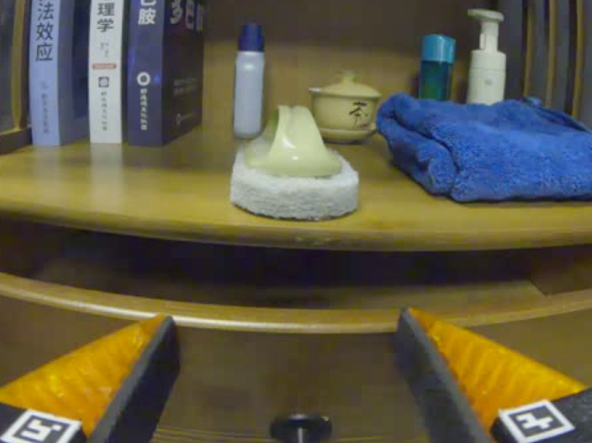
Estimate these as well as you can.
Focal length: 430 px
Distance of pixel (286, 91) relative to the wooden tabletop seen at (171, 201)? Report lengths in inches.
13.5 inches.
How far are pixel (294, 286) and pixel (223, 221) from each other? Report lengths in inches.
7.0 inches.
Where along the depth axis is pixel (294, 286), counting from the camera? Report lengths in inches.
15.3 inches.
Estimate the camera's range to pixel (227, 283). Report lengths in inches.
15.1 inches.
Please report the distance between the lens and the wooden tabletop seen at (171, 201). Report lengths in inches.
9.9 inches.
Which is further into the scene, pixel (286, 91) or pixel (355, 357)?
Pixel (286, 91).
